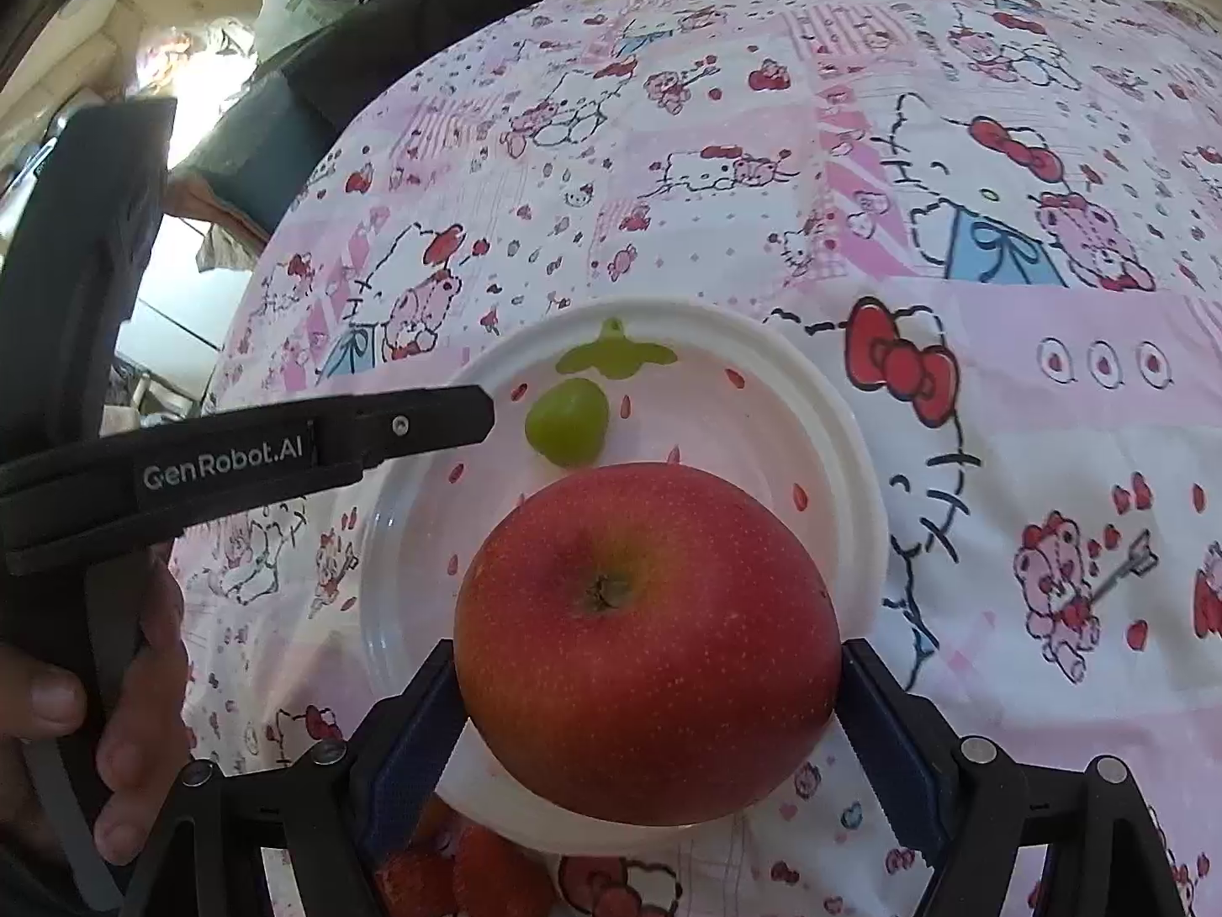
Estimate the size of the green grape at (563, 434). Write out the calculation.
True size ≈ 3.4 cm
Edge pixels: (557, 465), (575, 378)
Apparent size = sqrt((575 - 557)^2 + (465 - 378)^2) = 89 px
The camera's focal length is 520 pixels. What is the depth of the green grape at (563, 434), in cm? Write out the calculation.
Distance from the camera = focal length * true size / apparent size = 520 * 3.4 / 89 = 19.9 cm
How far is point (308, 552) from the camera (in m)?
0.247
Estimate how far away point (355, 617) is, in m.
0.214
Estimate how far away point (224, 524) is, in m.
0.272
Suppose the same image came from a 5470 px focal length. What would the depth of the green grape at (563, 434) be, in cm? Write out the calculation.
Distance from the camera = focal length * true size / apparent size = 5470 * 3.4 / 89 = 209.0 cm
